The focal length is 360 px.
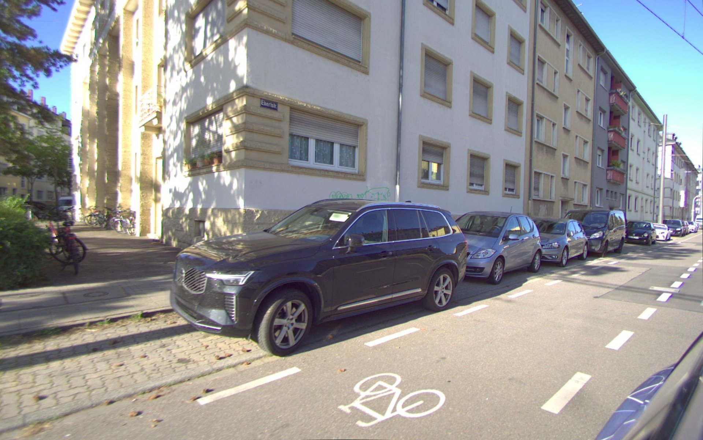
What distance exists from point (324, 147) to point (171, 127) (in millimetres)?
5669

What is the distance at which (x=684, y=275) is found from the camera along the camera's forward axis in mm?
9392

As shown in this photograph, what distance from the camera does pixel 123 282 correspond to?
20.4 ft

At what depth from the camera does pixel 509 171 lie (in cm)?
1785

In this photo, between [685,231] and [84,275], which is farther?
[685,231]

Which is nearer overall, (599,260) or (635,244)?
(599,260)

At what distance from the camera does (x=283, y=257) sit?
4105 mm

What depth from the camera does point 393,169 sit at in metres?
12.0

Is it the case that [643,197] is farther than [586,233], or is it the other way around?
[643,197]

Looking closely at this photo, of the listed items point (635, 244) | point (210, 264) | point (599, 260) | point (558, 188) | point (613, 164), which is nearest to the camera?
point (210, 264)

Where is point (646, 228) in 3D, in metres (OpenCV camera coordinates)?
(18.75, 0.74, 22.78)

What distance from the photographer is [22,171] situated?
48945mm

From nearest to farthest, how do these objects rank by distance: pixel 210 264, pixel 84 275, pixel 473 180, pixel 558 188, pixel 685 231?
pixel 210 264 → pixel 84 275 → pixel 473 180 → pixel 558 188 → pixel 685 231

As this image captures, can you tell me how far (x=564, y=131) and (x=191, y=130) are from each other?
22.3 meters

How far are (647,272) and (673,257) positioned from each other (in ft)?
20.8

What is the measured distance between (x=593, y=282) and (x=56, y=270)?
11.5 m

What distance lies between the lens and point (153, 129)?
48.2ft

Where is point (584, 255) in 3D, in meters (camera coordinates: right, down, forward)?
(8.58, 1.37, 13.11)

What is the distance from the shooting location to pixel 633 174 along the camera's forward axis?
38.9 m

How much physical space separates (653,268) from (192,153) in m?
14.2

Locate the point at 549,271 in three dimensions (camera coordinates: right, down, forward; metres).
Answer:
(5.53, 1.47, 9.94)

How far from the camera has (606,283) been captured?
8.31 m

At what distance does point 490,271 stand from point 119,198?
17725mm
